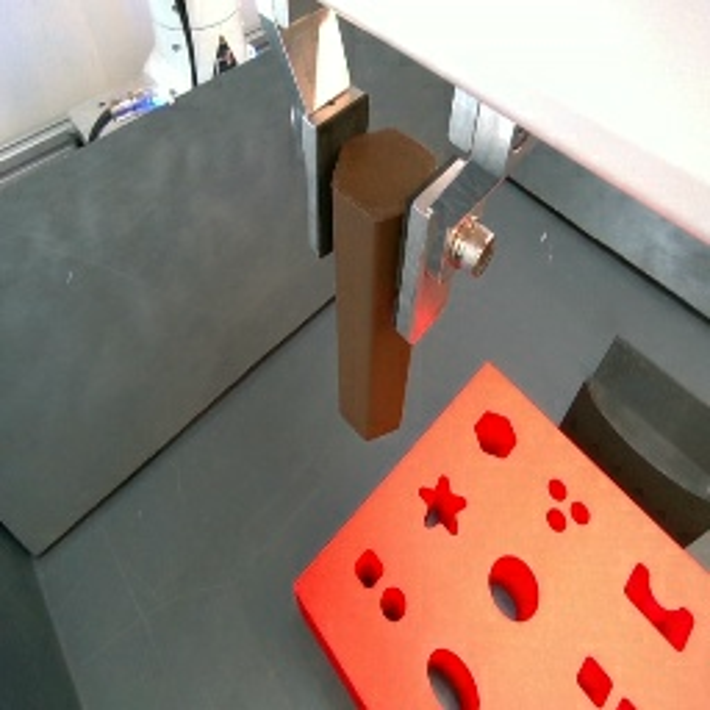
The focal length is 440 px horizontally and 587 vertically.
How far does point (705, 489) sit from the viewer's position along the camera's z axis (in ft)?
1.273

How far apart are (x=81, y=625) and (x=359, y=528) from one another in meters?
0.229

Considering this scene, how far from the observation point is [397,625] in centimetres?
29.6

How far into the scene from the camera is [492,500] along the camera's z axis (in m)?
0.338

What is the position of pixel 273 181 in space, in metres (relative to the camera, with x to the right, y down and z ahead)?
(-0.077, -0.139, 0.454)

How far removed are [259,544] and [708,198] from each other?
0.363 meters

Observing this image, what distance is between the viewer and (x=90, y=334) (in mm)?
371

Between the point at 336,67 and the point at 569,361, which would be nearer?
the point at 336,67

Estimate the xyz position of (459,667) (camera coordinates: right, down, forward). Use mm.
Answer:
(76, 158, 293)

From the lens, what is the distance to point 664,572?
0.312 meters

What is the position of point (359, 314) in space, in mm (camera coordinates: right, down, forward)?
(4, -11, 148)

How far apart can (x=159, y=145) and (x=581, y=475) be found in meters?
0.424

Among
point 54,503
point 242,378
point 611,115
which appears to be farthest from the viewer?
point 242,378

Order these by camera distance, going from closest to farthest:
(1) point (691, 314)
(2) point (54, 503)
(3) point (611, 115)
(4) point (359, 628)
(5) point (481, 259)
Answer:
(3) point (611, 115) → (5) point (481, 259) → (4) point (359, 628) → (2) point (54, 503) → (1) point (691, 314)

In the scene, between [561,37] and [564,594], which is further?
[564,594]

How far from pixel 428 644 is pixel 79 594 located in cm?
28.1

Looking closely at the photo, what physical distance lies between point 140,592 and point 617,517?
382 millimetres

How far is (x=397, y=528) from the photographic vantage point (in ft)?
1.077

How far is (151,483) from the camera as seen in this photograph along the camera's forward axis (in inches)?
15.67

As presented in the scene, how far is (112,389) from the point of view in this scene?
382mm

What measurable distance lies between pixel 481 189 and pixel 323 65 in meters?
0.057

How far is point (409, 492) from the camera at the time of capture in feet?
1.119

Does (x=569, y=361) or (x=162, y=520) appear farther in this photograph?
(x=569, y=361)
